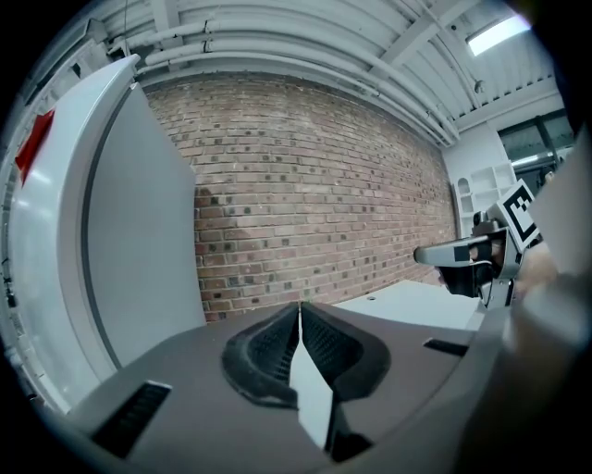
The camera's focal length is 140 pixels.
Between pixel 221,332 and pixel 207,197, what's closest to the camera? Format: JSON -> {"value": "pixel 221,332"}
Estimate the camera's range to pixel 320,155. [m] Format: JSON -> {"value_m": 0.789}
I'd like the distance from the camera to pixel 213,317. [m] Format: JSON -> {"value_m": 0.585}
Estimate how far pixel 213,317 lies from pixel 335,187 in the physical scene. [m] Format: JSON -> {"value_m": 0.992}
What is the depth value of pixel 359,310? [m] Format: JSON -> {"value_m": 0.656}
